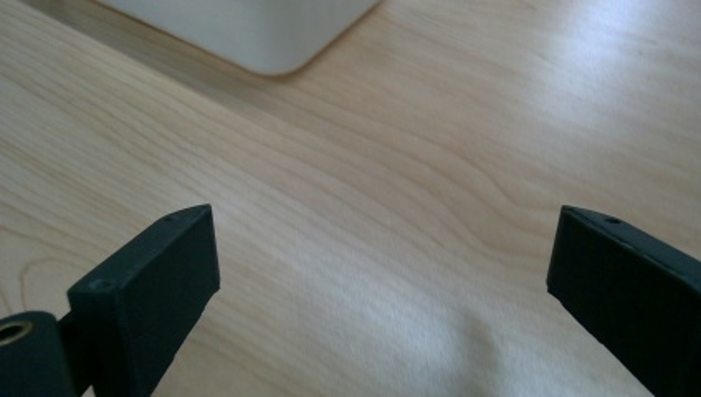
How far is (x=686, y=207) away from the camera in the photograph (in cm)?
14.8

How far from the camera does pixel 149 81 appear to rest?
192 mm

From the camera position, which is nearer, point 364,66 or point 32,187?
point 32,187

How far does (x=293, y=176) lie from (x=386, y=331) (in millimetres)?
75

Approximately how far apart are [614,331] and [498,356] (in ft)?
0.155

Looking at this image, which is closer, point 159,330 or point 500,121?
point 159,330

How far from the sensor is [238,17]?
0.161m

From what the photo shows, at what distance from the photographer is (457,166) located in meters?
0.160

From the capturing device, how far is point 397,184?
15.4 centimetres

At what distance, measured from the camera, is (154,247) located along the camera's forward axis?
0.068 metres

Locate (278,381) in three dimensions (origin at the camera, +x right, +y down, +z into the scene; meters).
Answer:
(-0.022, 0.057, 0.111)

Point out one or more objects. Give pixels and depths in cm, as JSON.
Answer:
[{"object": "tray", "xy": [250, 33], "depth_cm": 16.6}]

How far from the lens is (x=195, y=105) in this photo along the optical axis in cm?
18.2

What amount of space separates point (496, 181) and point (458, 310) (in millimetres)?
62

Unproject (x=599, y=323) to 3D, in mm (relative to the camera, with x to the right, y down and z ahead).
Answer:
(55, 28, 79)

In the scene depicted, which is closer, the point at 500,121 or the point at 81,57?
the point at 500,121

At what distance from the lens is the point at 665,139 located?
17.0 cm

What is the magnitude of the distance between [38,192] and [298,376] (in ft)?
0.444
